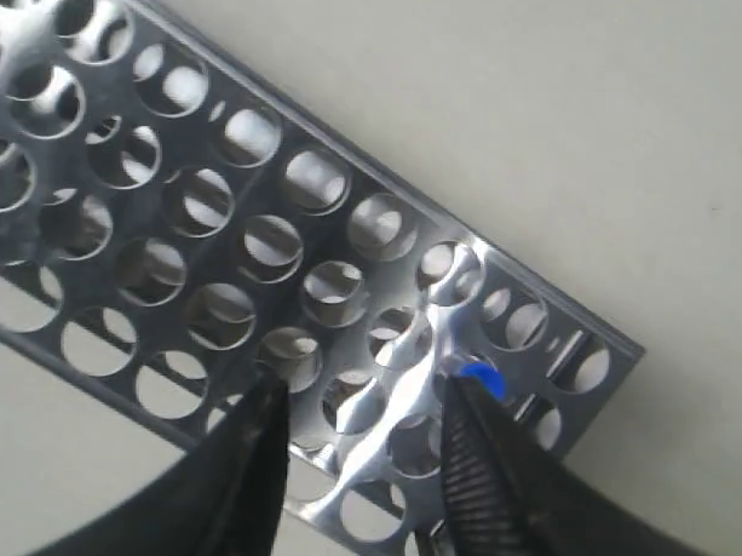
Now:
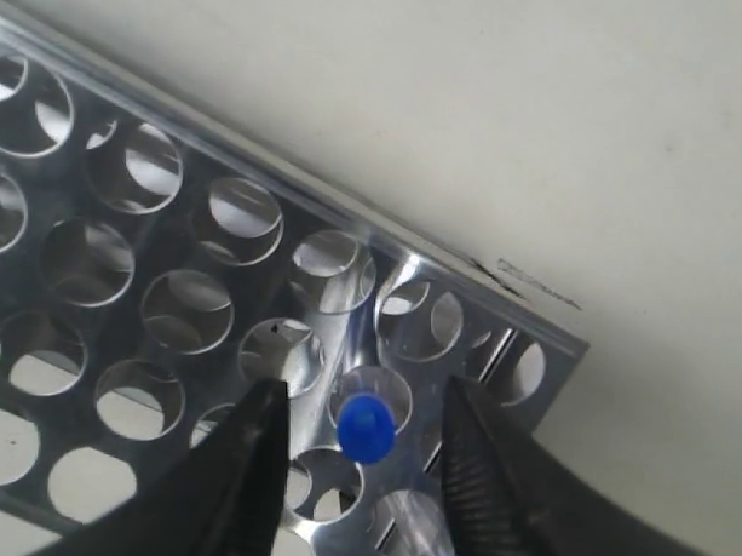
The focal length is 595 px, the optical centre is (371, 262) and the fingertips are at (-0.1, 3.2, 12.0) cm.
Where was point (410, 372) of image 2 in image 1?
[498, 358]
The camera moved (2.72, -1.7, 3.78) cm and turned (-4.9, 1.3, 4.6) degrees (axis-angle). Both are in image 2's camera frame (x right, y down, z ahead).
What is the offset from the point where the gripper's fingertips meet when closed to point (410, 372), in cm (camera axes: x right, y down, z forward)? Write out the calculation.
In image 1: (498, 358)
Lens distortion: small
With the camera's turn undone = (498, 358) rotated by (4.9, -1.3, -4.6) degrees = (488, 296)
Disparity in x = 488 - 410 = 78 px
Pixels from centre = 488 - 371 = 117 px
Depth = (focal length · move right - pixels from centre · move ahead) / disparity = (595 · 2.72 - 117 · 3.78) / 78 = (1618.4 - 442.26) / 78 = 1176.14 / 78 = 15.1 cm
Right of the camera = (x - centre x) · depth / focal length = (410 - 371) · 15.1 / 595 = 1.0 cm
Down from the camera = (y - centre y) · depth / focal length = (372 - 262) · 15.1 / 595 = 2.8 cm
Offset = (right, down, depth) - fingertips = (1.0, 2.8, 15.1) - (-0.1, 3.2, 12.0) = (1.1, -0.4, 3.1) cm
Between the fingers? no
